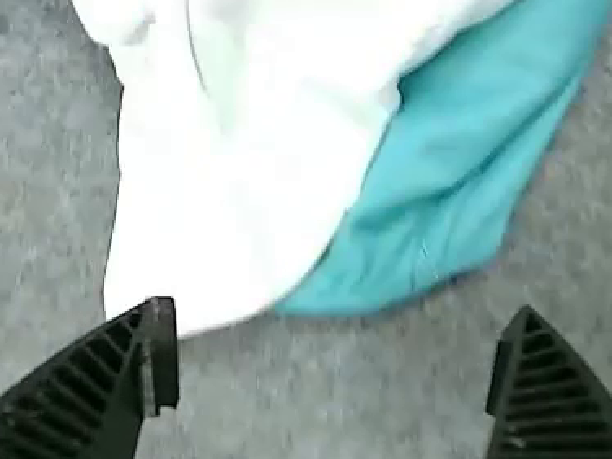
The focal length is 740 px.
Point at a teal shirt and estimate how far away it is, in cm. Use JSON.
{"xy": [484, 158], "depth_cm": 21.3}
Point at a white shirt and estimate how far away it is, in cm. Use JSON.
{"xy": [240, 12], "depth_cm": 21.4}
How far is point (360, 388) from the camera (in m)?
0.230
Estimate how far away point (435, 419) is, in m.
0.229
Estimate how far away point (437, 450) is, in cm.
22.9
